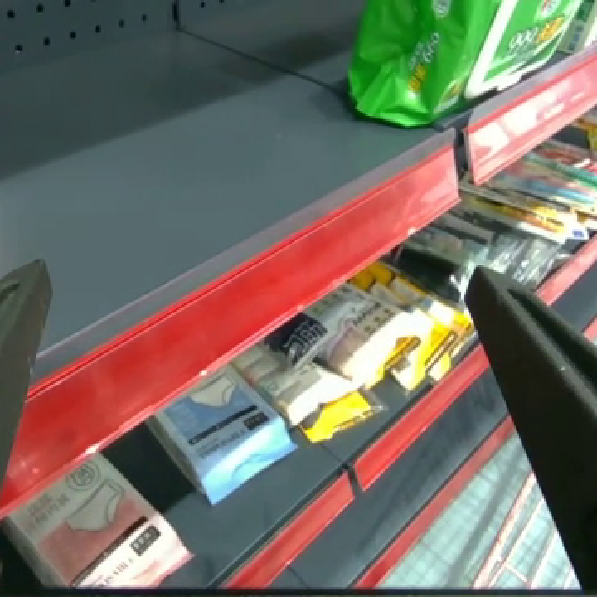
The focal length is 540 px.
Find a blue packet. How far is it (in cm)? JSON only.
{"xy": [219, 431], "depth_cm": 61.3}
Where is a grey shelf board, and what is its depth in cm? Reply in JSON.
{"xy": [173, 155], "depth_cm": 33.3}
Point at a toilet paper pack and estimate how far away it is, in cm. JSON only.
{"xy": [92, 536], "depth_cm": 52.4}
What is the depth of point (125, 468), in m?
0.607
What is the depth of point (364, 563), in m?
0.911
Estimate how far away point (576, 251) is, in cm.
92.0
